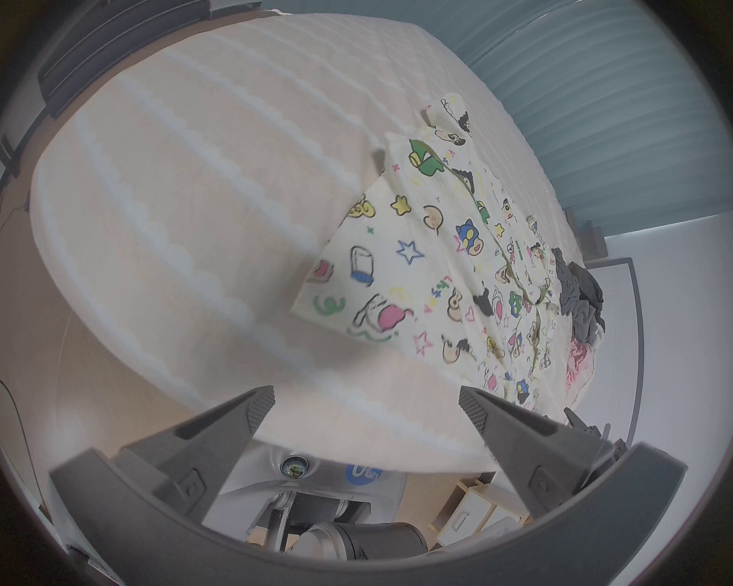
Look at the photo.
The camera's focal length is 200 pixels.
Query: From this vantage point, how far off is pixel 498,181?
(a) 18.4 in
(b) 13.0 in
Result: (b)
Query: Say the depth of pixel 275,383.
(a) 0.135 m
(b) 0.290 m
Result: (a)
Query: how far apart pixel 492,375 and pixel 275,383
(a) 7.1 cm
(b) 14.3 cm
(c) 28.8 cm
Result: (c)
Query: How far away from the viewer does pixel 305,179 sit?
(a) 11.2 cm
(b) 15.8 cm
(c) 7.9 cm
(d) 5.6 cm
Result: (b)
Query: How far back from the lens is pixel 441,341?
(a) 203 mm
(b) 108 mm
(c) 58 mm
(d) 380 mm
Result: (a)
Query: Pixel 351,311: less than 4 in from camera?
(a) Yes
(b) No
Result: (b)
